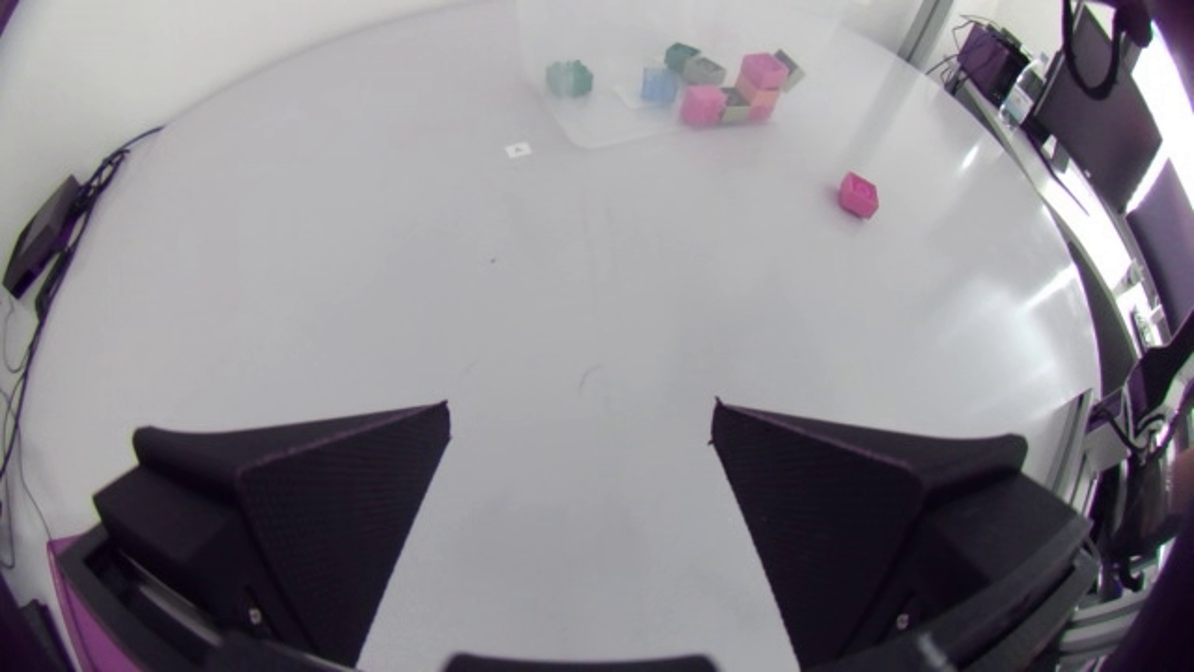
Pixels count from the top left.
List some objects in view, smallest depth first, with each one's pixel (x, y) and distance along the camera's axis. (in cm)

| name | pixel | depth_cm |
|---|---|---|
| clear plastic container | [616, 40] | 23.0 |
| green cube | [676, 56] | 25.4 |
| green cube | [698, 71] | 27.3 |
| green cube | [564, 79] | 27.4 |
| blue cube | [659, 86] | 27.9 |
| pink cube | [765, 71] | 29.2 |
| pink cube | [857, 195] | 29.6 |
| pink cube | [702, 105] | 31.5 |
| pink cube | [756, 96] | 32.1 |
| green cube | [737, 107] | 32.8 |

